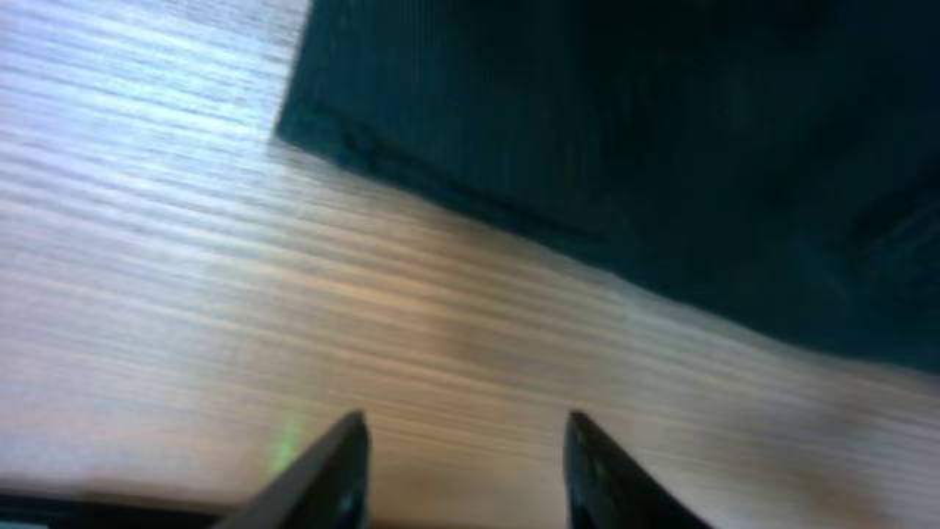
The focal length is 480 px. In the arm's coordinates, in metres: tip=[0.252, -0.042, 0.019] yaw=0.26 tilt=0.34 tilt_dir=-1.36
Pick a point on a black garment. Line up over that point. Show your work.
Black garment: at (693, 138)
Going straight down, the gripper lands at: (471, 303)
Gap right in the image ≈ 0.037 m
Gap up in the image ≈ 0.049 m
Image right, in the arm's axes = (cos(yaw), sin(yaw)) = (cos(0.26), sin(0.26)) = (0.966, 0.257)
Image up, in the arm's axes = (-sin(yaw), cos(yaw)) = (-0.257, 0.966)
Move = gap right × image right + gap up × image up = 0.037 × (0.966, 0.257) + 0.049 × (-0.257, 0.966) = (0.023, 0.057) m
New position = tip + move = (0.252, -0.042) + (0.023, 0.057) = (0.275, 0.015) m
Length of the move = √(0.023² + 0.057²) = 0.061 m
Lined up before the move (within 0.02 m)? 0.061 ≥ 0.02, so no
